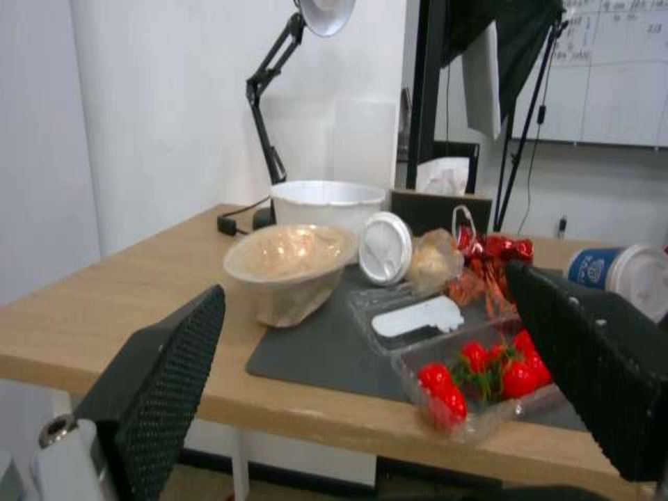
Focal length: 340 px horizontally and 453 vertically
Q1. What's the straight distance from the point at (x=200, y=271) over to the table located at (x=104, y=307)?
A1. About 13.8 centimeters.

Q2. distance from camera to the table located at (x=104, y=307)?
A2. 42.0 centimeters from the camera.

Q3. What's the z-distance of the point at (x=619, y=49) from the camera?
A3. I'd say 216.8 centimeters.

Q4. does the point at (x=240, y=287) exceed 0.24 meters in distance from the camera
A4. yes

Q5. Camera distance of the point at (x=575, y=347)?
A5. Roughly 8.3 centimeters.

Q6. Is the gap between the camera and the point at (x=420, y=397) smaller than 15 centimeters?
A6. no

